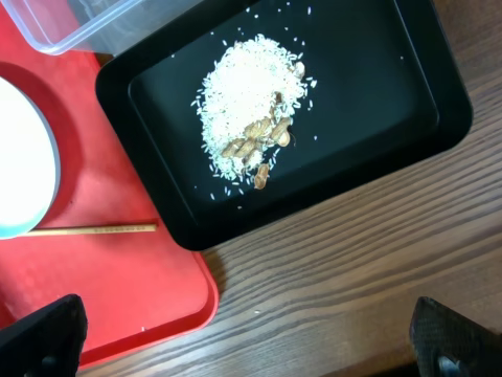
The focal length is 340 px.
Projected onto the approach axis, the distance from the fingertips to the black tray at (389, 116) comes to 8.7in.
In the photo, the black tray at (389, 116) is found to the right of the gripper.
